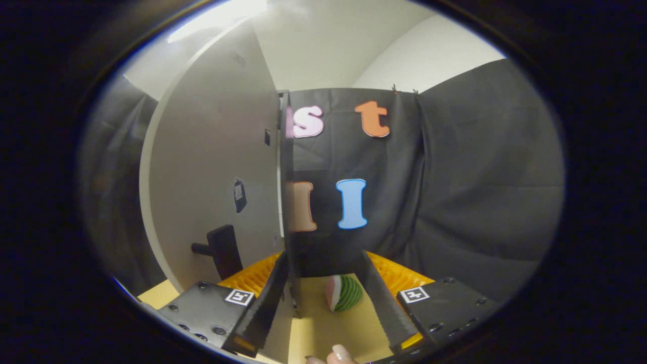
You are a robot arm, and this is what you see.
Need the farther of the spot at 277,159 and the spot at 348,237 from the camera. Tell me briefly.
I'd go with the spot at 348,237.
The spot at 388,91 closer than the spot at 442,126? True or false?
False
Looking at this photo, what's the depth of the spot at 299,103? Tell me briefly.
About 29.1 inches.
